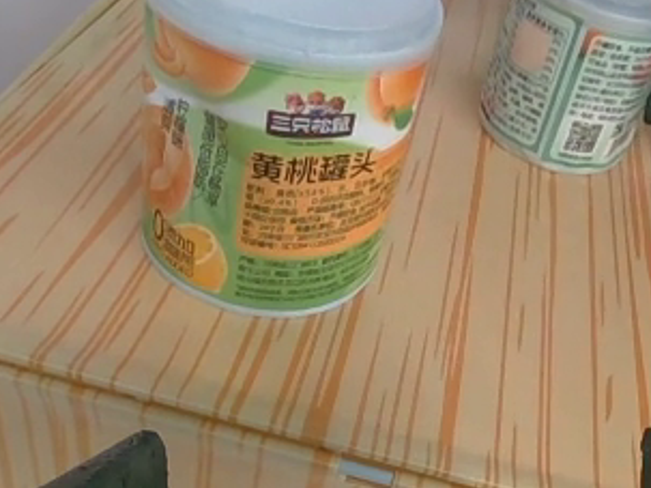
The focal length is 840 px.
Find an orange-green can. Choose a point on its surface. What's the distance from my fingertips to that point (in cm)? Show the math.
Where the fingertips would meet: pixel (401, 452), depth: about 14.9 cm
Orange-green can: pixel (291, 24), depth: about 19.1 cm
Forward = object depth - fingertip depth = 19.1 - 14.9 = 4.2 cm
Right of the fingertips: about -2.6 cm
Down from the fingertips: about -9.3 cm
Straight-line distance = sqrt(forward^2 + right^2 + down^2) = sqrt(4.2^2 + (-2.6)^2 + (-9.3)^2) = 10.5 cm
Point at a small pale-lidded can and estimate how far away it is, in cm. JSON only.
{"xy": [596, 18], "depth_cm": 28.7}
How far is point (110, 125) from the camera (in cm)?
28.5
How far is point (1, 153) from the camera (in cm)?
26.1
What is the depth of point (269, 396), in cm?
22.0
